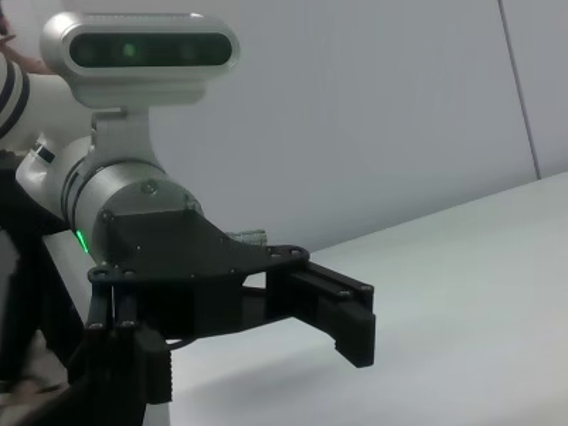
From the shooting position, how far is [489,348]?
19.75 inches

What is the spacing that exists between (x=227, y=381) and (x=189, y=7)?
386 mm

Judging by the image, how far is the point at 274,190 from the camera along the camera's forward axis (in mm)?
845

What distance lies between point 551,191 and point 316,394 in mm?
398

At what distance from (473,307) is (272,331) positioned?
0.151 meters

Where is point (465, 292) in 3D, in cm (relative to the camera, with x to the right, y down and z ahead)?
(12.7, 5.6, 60.3)

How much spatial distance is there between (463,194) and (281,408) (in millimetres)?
438

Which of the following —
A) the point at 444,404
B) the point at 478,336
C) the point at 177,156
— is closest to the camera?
the point at 444,404

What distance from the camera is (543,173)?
88.4 cm

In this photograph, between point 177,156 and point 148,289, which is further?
point 177,156

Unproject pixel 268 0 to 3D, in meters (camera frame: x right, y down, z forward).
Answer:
(-0.015, -0.202, 0.812)

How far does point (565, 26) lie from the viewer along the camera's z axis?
0.858 meters

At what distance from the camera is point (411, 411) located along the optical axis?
453 millimetres

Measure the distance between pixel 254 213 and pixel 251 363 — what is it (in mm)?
276

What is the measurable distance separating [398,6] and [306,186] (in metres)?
0.197

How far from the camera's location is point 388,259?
737mm

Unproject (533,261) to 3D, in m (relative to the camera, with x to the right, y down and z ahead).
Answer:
(0.182, 0.035, 0.626)

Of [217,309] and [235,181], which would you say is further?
[235,181]

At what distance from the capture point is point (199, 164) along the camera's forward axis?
32.60 inches

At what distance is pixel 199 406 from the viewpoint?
539 millimetres

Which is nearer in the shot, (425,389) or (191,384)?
(425,389)

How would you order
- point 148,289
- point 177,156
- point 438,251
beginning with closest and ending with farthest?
point 148,289 → point 438,251 → point 177,156

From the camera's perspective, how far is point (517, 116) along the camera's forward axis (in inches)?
34.23
